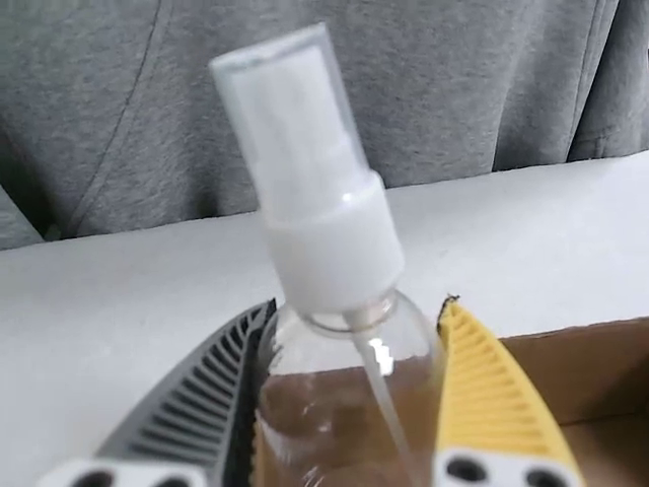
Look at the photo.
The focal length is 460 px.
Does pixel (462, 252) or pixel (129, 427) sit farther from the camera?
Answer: Looking at pixel (462, 252) and pixel (129, 427), the one further back is pixel (462, 252).
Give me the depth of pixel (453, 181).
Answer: The distance from the camera to pixel (453, 181) comes out to 0.341 m.
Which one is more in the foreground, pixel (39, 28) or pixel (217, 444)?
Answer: Between pixel (39, 28) and pixel (217, 444), the one that comes first in depth is pixel (217, 444).
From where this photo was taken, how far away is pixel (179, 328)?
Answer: From where the picture was taken, pixel (179, 328) is about 0.227 m away.
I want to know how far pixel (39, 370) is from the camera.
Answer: From the viewpoint of this photo, pixel (39, 370) is 0.208 m away.
